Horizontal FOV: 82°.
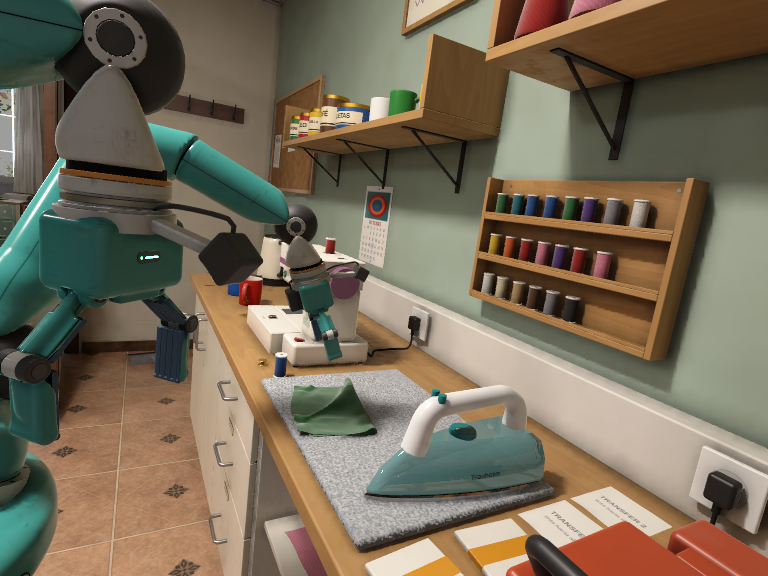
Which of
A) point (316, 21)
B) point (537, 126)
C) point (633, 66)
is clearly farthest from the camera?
point (316, 21)

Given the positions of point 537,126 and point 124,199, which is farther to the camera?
point 537,126

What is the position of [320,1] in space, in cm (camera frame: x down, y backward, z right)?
(-151.8, -235.8, -33.6)

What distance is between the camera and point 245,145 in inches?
122.60

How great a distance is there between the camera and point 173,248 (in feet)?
1.01

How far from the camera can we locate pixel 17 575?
514mm

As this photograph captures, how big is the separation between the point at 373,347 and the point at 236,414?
41.2 cm

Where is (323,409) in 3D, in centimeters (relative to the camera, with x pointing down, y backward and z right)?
(22.6, -82.8, -11.3)

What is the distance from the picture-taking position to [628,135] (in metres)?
0.84

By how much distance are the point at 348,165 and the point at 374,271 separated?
0.55 metres

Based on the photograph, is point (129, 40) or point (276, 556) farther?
point (276, 556)

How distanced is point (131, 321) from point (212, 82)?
5.539 feet

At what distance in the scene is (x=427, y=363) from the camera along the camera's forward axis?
122.4 cm

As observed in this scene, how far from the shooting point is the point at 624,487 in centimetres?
74.0

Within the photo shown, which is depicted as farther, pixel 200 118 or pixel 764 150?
pixel 200 118

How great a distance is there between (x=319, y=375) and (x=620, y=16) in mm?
838

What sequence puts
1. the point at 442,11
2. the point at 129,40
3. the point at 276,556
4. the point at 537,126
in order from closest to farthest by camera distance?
the point at 129,40
the point at 276,556
the point at 537,126
the point at 442,11

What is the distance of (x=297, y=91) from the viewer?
8.524 ft

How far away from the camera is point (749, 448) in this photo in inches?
24.93

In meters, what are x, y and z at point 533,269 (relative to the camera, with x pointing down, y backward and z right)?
(-0.040, -0.972, 0.327)

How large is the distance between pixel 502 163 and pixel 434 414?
2.479 ft

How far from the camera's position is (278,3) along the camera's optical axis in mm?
3007

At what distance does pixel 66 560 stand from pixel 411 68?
1.93 metres
